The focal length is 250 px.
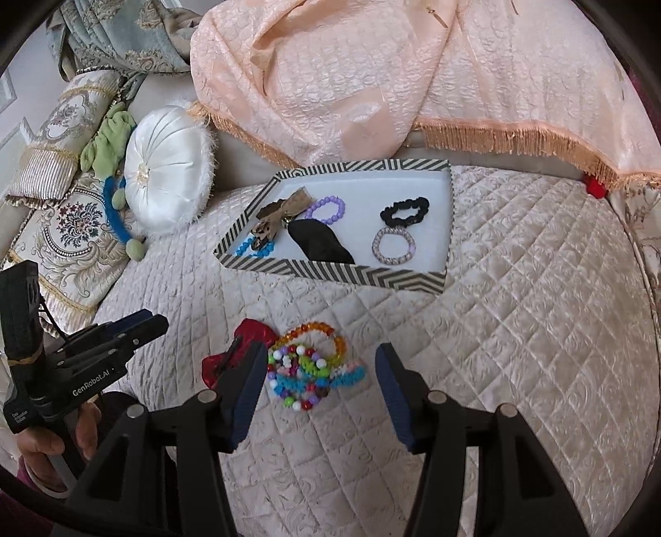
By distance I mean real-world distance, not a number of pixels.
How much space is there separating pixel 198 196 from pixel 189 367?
40.7 centimetres

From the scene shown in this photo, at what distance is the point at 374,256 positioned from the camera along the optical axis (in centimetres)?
30.0

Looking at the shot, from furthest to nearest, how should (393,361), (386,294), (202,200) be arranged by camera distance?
(202,200)
(386,294)
(393,361)

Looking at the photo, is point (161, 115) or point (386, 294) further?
point (161, 115)

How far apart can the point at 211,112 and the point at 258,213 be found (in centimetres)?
31.9

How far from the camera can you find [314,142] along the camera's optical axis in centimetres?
44.2

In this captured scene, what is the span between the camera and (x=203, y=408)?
69 mm

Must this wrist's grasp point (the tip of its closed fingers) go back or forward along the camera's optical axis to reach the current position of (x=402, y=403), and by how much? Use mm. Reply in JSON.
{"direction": "back", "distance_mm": 53}

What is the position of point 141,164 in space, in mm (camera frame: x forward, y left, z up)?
(508, 487, 322)

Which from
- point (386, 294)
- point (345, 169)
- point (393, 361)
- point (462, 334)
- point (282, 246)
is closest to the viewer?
point (393, 361)

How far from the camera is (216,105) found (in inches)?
17.97

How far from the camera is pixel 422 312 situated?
9.34 inches

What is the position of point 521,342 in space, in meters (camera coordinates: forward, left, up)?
(0.176, -0.188, -0.056)

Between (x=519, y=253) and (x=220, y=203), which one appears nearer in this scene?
(x=519, y=253)

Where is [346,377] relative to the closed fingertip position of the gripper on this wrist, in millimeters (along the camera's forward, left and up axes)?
(81, -22, -47)

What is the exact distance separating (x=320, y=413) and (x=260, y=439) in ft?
0.216

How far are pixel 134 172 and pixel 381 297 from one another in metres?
0.736

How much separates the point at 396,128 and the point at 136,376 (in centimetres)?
59.6

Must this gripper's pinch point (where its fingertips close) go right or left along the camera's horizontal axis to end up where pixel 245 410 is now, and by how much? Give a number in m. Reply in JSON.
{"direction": "left", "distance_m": 0.027}

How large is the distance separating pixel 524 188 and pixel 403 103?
0.768ft

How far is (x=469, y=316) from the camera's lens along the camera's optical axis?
0.215m

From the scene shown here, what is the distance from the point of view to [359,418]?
7.57 inches

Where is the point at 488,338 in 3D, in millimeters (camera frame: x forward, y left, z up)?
(194, -158, -52)

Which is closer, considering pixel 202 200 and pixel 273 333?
pixel 273 333

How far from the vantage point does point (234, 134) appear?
516 millimetres

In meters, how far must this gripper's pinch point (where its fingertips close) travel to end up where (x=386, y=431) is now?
0.112

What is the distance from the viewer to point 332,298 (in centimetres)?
28.8
